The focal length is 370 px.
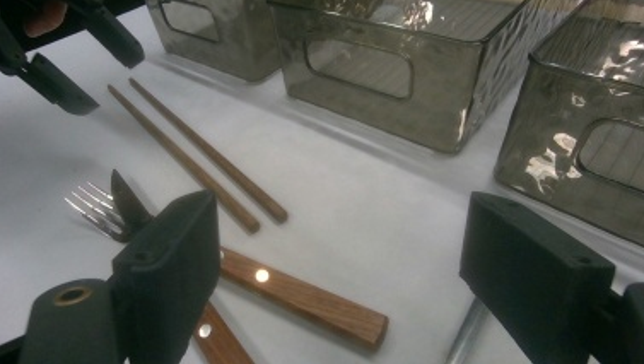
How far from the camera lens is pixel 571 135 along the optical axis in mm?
174

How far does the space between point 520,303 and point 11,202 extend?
1.011 feet

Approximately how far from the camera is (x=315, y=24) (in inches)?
9.50

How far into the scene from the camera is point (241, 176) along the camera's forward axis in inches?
9.53

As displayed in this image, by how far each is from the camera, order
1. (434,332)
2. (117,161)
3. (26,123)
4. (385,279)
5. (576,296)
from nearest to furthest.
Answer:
(576,296), (434,332), (385,279), (117,161), (26,123)

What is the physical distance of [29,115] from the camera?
32.8 cm

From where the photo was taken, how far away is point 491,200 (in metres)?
0.095

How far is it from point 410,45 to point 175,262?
0.600 ft

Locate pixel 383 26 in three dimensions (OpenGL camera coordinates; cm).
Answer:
(3.4, 8.7, -21.0)

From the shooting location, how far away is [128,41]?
25.8 centimetres

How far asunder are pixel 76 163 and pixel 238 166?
130 millimetres

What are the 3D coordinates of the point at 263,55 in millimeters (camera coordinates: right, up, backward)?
(-50, 109, -319)

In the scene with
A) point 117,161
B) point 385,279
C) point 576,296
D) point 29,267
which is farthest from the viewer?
point 117,161

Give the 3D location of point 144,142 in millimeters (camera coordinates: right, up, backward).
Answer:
(-138, 31, -283)

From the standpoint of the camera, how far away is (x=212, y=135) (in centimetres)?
28.3

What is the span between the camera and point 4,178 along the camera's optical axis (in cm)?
26.7

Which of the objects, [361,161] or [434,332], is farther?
[361,161]

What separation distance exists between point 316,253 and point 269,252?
0.087ft

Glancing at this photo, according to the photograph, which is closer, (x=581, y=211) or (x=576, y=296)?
(x=576, y=296)

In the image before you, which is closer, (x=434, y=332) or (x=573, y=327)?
(x=573, y=327)

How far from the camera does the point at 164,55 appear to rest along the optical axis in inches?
15.31

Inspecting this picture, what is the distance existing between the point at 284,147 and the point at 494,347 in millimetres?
173

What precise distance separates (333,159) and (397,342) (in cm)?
12.5
